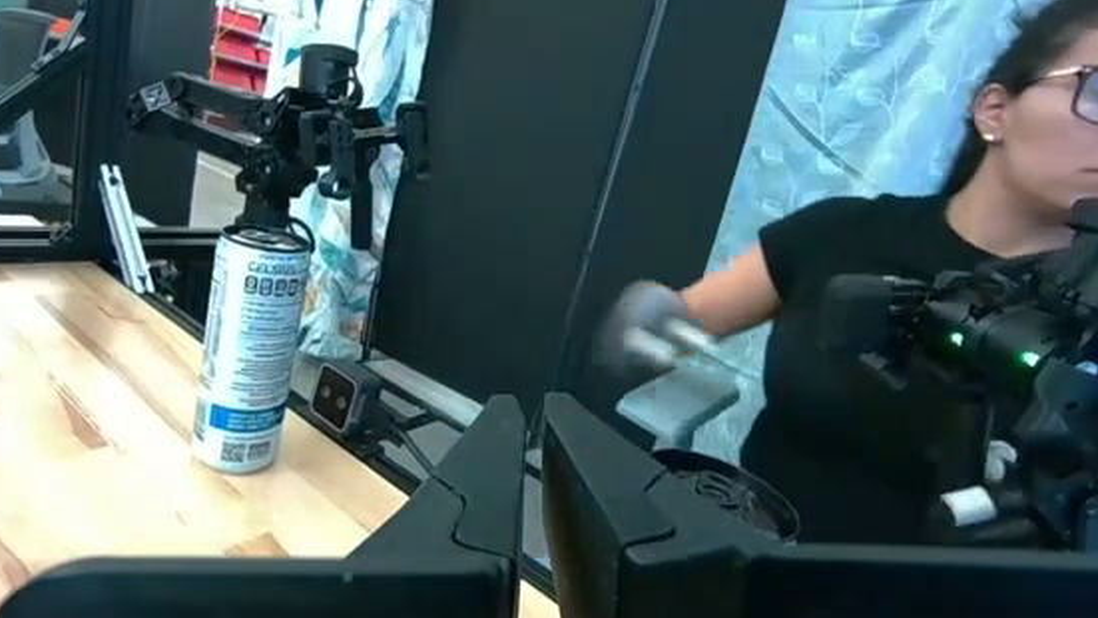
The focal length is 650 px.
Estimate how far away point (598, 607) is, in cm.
6.9
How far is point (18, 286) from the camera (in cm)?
62.1
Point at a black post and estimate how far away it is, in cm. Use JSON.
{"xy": [108, 88], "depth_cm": 65.6}
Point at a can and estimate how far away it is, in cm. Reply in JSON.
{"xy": [262, 254], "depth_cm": 39.1}
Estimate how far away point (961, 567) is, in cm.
3.5
